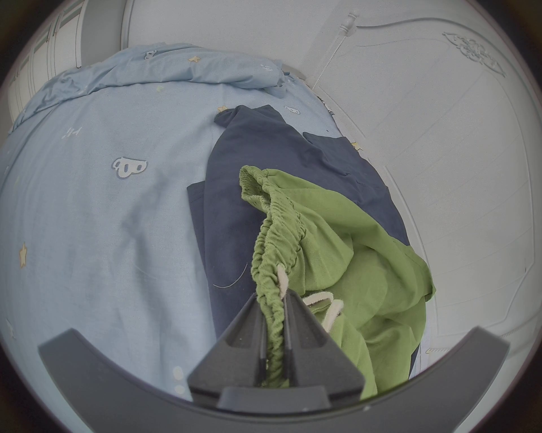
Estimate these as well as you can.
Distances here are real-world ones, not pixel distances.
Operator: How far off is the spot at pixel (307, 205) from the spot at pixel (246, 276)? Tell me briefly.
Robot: Approximately 90 mm.
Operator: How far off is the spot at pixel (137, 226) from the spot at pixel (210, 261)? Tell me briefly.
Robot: Approximately 89 mm.
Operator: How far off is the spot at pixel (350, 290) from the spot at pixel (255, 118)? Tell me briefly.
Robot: Approximately 277 mm.
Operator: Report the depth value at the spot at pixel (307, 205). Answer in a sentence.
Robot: The spot at pixel (307, 205) sits about 133 mm away.
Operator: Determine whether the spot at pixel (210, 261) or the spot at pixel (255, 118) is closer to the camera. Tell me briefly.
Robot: The spot at pixel (210, 261).
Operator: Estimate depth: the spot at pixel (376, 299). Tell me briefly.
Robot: Looks like 131 mm.
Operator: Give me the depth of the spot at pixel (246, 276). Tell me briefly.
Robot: About 136 mm from the camera.
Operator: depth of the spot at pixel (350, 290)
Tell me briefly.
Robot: Estimated at 134 mm.
